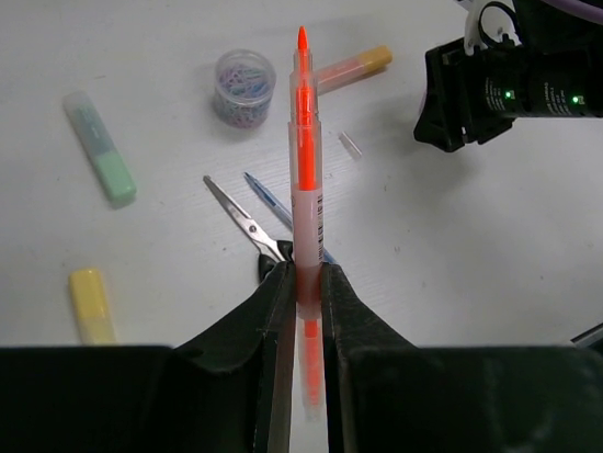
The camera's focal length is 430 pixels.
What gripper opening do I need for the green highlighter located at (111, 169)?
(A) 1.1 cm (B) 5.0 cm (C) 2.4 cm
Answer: C
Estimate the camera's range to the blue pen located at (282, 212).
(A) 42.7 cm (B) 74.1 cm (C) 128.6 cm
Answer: A
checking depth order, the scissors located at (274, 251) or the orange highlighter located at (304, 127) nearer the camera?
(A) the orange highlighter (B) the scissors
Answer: A
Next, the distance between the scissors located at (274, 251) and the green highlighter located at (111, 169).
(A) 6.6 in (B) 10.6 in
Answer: A
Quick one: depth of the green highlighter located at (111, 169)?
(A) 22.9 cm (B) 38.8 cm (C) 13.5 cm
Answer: B
